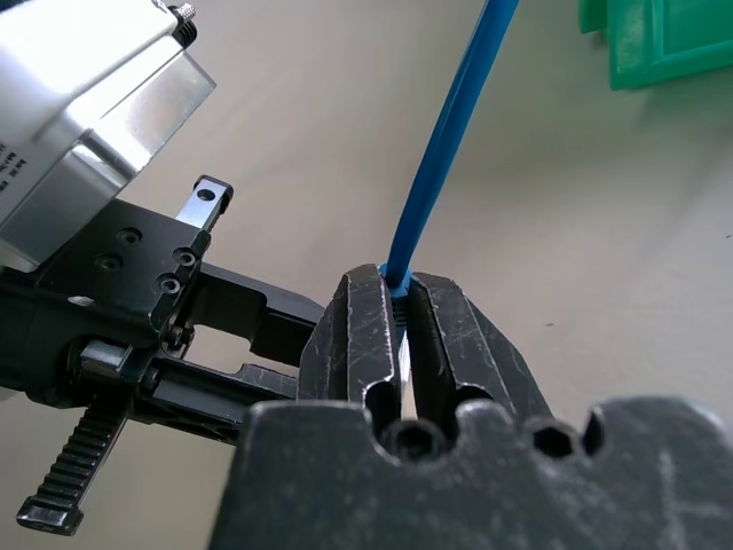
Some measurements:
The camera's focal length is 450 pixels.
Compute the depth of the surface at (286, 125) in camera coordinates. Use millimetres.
237 millimetres, roughly.
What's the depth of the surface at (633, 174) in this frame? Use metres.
Maybe 0.153 metres.
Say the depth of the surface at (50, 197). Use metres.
Looks like 0.082 metres.
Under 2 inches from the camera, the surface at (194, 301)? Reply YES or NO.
NO.
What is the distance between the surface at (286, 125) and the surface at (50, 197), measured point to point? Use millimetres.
approx 168 millimetres
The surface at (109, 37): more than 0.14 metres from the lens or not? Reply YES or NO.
NO.
